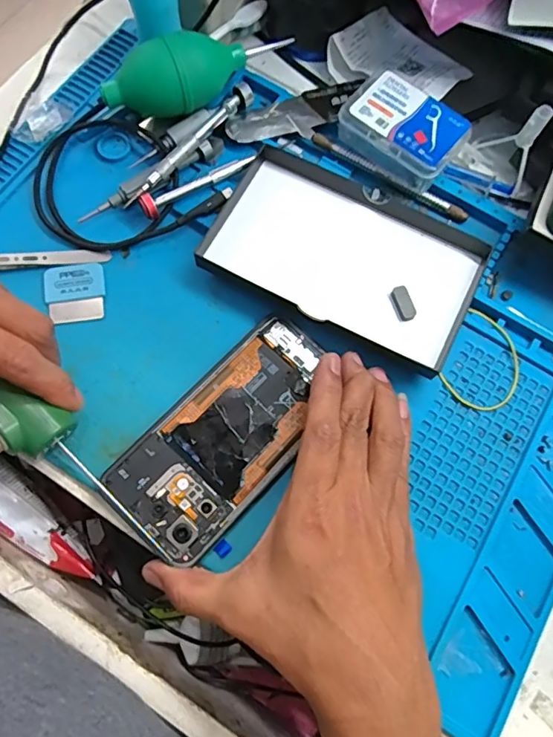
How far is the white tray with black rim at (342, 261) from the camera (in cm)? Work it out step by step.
Edges: (230, 199), (465, 313)
Actual size across the view ~ 18.0 cm
Apparent size = sqrt((465 - 230)**2 + (313 - 199)**2) = 261 px
Focal length ~ 500 px
Depth = focal length * actual size / apparent size = 500 * 18.0 / 261 = 34.5 cm
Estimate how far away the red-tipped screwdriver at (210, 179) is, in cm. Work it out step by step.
Edges: (144, 214), (255, 154)
Actual size across the view ~ 8.9 cm
Apparent size = sqrt((255 - 144)**2 + (214 - 154)**2) = 126 px
Depth = focal length * actual size / apparent size = 500 * 8.9 / 126 = 35.3 cm
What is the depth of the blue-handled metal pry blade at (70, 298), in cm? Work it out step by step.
Edges: (43, 294), (105, 294)
Actual size across the view ~ 4.2 cm
Apparent size = 105 - 43 = 62 px
Depth = focal length * actual size / apparent size = 500 * 4.2 / 62 = 33.9 cm
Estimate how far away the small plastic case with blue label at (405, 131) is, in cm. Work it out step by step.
Edges: (353, 95), (448, 161)
Actual size across the view ~ 8.3 cm
Apparent size = sqrt((448 - 353)**2 + (161 - 95)**2) = 116 px
Depth = focal length * actual size / apparent size = 500 * 8.3 / 116 = 35.8 cm
